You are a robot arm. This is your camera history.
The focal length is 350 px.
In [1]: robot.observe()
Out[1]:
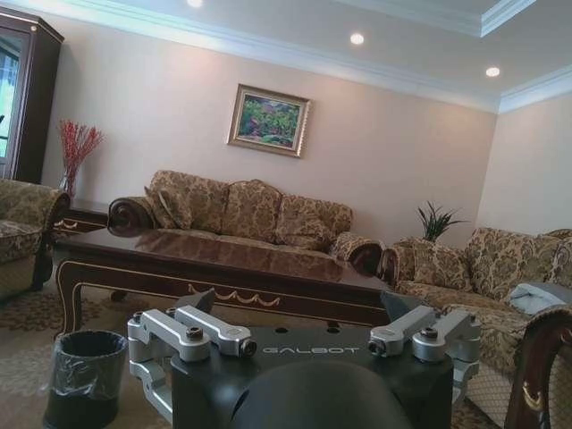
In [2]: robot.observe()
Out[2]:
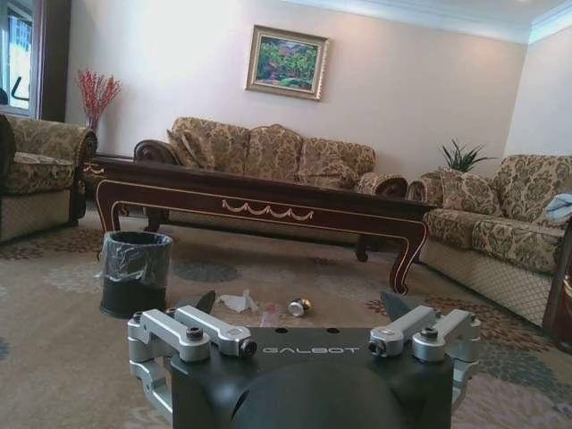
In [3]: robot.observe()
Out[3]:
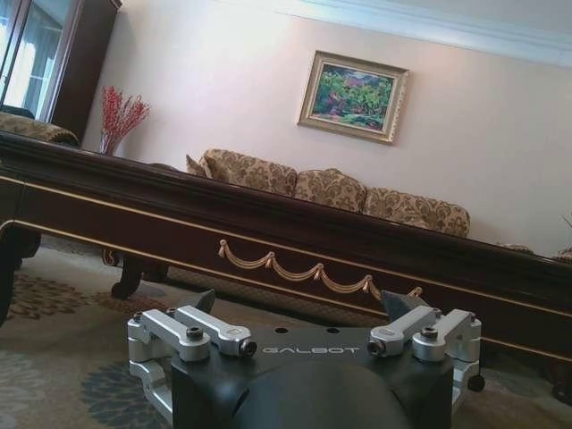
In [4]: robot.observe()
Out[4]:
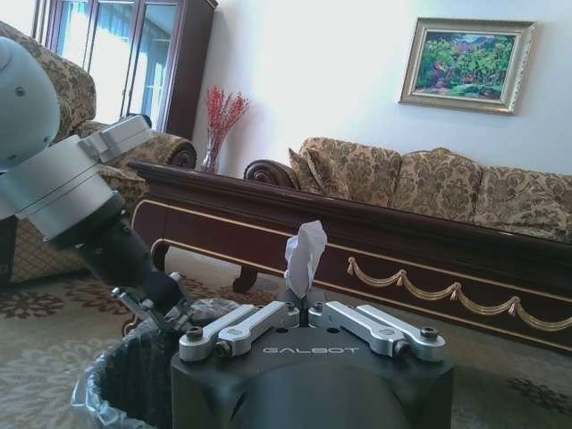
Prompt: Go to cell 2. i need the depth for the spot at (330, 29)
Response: 365 cm

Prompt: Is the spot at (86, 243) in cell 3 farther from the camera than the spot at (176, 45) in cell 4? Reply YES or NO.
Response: NO

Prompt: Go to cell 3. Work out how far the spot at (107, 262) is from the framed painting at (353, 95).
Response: 225 cm

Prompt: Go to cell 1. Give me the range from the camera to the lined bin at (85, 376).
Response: 111 cm

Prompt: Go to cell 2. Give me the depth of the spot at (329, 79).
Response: 372 cm

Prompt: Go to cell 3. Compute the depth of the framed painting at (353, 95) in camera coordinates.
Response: 291 cm

